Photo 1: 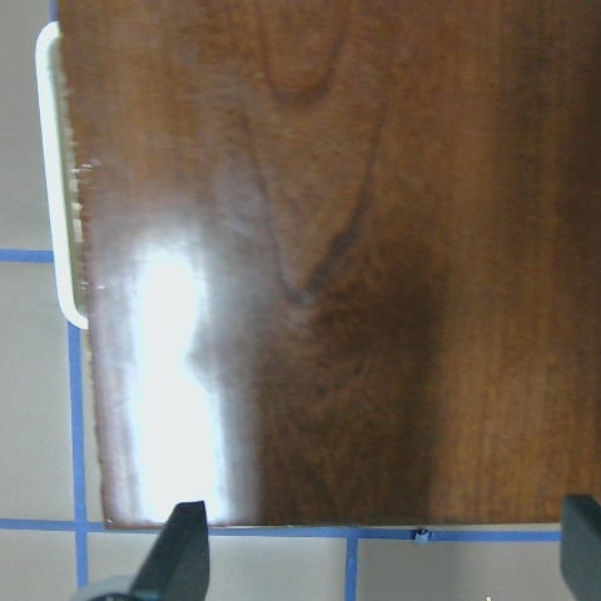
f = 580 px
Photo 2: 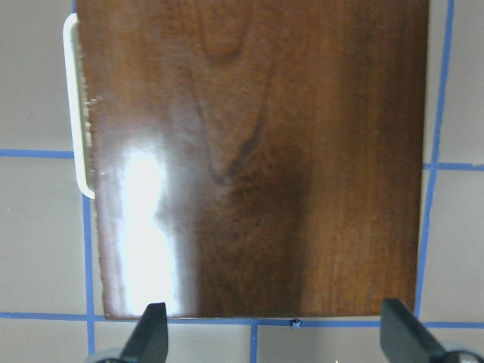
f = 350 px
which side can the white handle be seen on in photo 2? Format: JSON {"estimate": "left"}
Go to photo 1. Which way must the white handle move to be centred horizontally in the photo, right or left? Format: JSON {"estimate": "right"}
